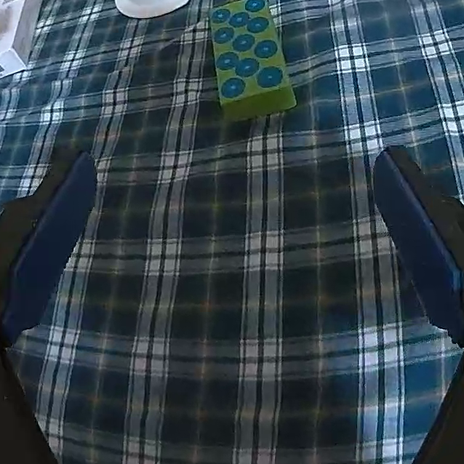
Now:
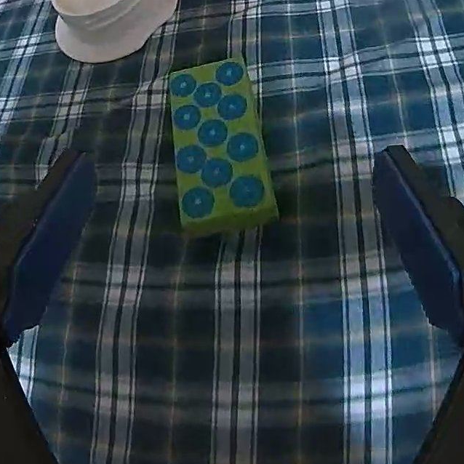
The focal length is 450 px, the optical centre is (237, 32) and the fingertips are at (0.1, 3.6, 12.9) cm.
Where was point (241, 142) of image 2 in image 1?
[265, 46]
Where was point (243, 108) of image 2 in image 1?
[265, 25]
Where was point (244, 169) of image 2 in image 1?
[267, 63]
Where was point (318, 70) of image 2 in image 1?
[323, 3]
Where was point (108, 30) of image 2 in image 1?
out of view
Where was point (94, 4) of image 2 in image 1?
out of view
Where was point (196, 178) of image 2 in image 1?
[231, 72]
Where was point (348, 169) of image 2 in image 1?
[347, 65]
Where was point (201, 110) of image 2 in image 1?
[235, 30]
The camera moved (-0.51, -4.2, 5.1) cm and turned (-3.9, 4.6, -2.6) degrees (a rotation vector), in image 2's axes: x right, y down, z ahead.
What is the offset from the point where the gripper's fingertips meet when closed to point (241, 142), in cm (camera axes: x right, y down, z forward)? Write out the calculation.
Same point in image 1: (265, 46)
Lens distortion: small
With the camera's turn undone = (265, 46) rotated by (3.9, -4.6, 2.6) degrees = (229, 16)
Shift in y = 16 - 142 = -126 px
Pixels from centre = 16 - 32 = -16 px
Depth = (focal length × move down - pixels from centre × move ahead) / shift = (450 × (-4.2) - (-16) × 5.1) / (-126) = (-1890 - (-81.6)) / (-126) = -1808.4 / (-126) = 14.4 cm
Right of the camera = (x - centre x) × depth / focal length = (241 - 237) × 14.4 / 450 = 0.1 cm
Down from the camera = (y - centre y) × depth / focal length = (142 - 32) × 14.4 / 450 = 3.5 cm
From the fingertips = (right, down, depth) - fingertips = (0.1, 3.5, 14.4) - (0.1, 3.6, 12.9) = (0.0, -0.1, 1.5) cm
Would the fingertips close on that exact spot? maybe
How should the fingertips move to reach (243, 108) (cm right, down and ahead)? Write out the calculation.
Same point in image 1: (265, 25)
Lens distortion: small
With the camera's turn undone = (265, 25) rotated by (3.9, -4.6, 2.6) degrees = (230, -5)
Shift in y = -5 - 108 = -113 px
Pixels from centre = -5 - 32 = -37 px
Depth = (focal length × move down - pixels from centre × move ahead) / shift = (450 × (-4.2) - (-37) × 5.1) / (-113) = (-1890 - (-188.7)) / (-113) = -1701.3 / (-113) = 15.1 cm
Right of the camera = (x - centre x) × depth / focal length = (243 - 237) × 15.1 / 450 = 0.2 cm
Down from the camera = (y - centre y) × depth / focal length = (108 - 32) × 15.1 / 450 = 2.6 cm
From the fingertips = (right, down, depth) - fingertips = (0.2, 2.6, 15.1) - (0.1, 3.6, 12.9) = (0.1, -1.0, 2.2) cm
Would the fingertips close on that exact spot? no
